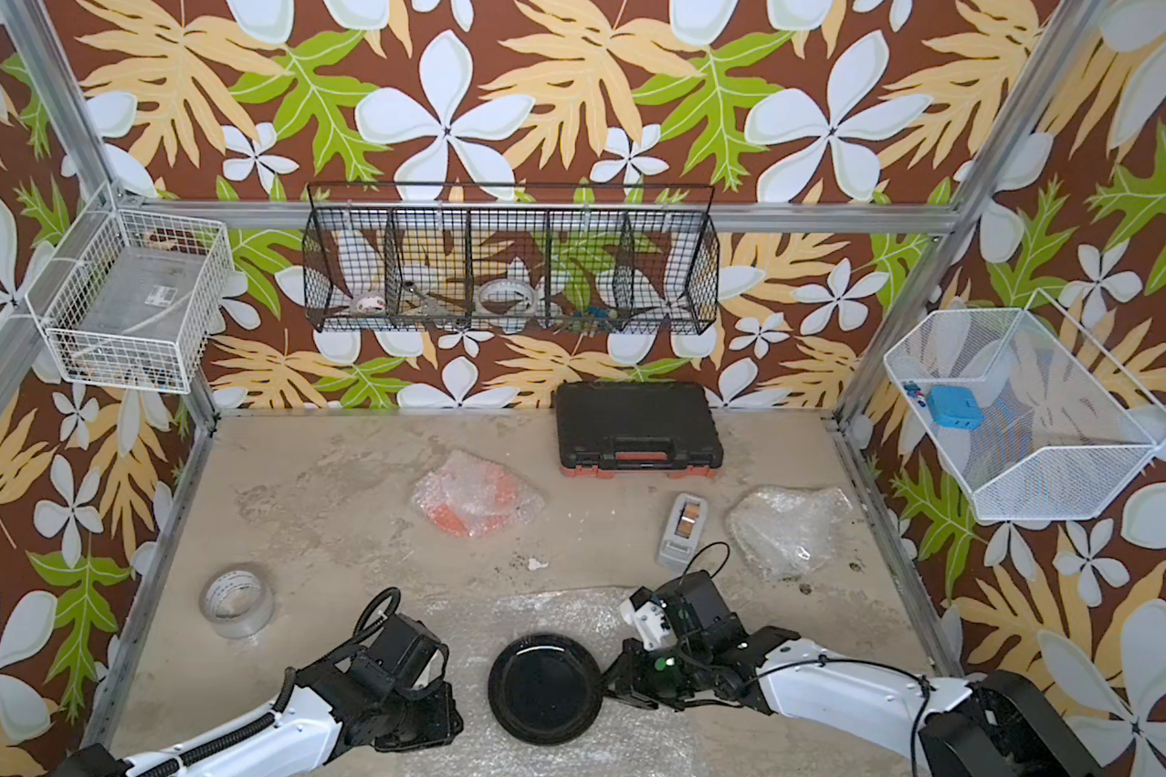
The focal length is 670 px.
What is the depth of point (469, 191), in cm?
94.1
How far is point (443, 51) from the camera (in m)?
0.795
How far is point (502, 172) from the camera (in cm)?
91.3
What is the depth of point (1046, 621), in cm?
81.4
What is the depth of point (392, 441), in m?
1.195
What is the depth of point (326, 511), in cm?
109.2
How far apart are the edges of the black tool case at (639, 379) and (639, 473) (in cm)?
20.2
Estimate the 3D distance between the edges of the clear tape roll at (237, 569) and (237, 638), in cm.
10.0
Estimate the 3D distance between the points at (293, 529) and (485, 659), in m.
0.381
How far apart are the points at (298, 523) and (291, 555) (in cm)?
6.2
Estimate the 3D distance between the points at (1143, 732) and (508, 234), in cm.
92.8
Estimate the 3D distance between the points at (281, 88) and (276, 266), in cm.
26.2
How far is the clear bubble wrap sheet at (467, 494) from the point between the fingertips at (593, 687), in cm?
35.2
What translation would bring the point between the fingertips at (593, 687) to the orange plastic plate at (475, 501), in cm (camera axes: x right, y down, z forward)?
-15.8, -23.6, 16.8
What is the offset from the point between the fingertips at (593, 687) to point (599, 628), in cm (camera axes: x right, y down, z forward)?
2.0, -5.9, 7.6
